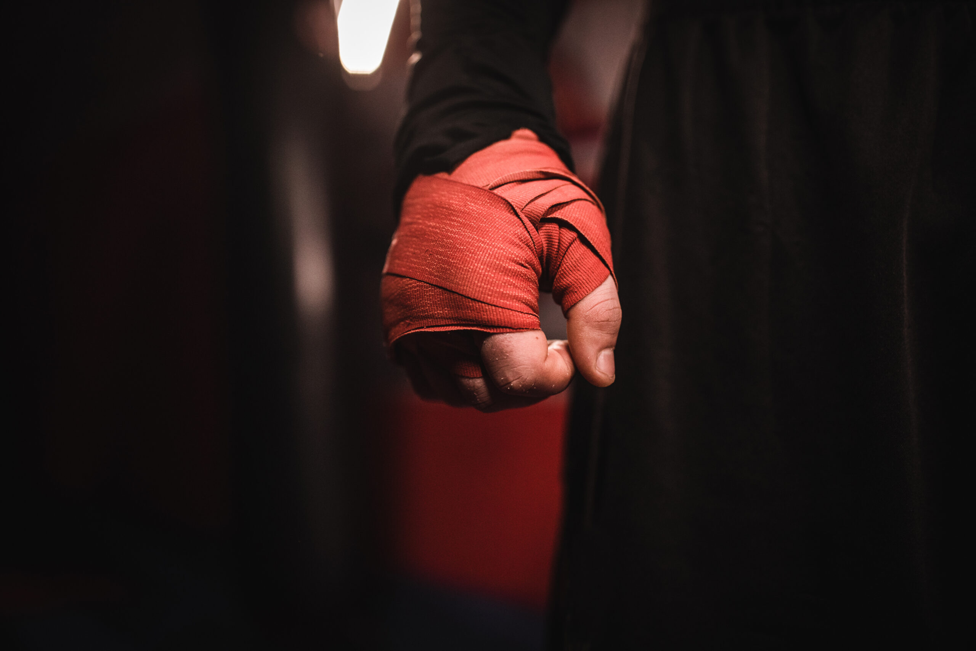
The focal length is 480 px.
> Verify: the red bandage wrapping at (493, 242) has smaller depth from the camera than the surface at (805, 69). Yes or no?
Yes
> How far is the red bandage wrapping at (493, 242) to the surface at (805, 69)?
20.3 cm
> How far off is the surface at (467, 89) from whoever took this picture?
25.4 cm
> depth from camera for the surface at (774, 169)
26.3 cm
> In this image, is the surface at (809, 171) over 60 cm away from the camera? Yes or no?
No
